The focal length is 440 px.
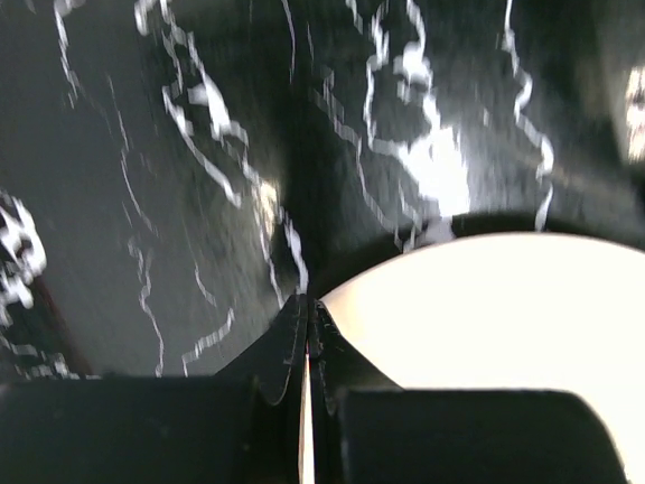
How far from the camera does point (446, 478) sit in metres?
0.029

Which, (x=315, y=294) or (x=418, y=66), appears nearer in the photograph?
(x=418, y=66)

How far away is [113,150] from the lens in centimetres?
15.0

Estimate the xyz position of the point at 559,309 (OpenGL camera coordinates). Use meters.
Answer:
(0.085, -0.024, -0.157)

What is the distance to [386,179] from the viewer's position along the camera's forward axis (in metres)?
0.150

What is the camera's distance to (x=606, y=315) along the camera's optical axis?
0.156 m

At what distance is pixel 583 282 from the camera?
15.4 cm

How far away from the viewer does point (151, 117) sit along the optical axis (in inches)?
5.74

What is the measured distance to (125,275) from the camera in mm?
166

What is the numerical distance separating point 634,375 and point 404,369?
0.086m

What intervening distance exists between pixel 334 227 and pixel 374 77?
5.1 centimetres

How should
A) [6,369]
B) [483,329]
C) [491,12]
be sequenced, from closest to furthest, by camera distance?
[491,12]
[483,329]
[6,369]

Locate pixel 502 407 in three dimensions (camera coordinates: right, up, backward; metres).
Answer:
(0.014, -0.012, -0.033)

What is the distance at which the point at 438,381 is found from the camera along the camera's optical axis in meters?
0.170

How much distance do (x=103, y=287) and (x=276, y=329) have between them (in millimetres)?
95

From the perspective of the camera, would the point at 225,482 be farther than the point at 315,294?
No

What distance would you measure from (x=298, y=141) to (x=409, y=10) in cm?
5.2
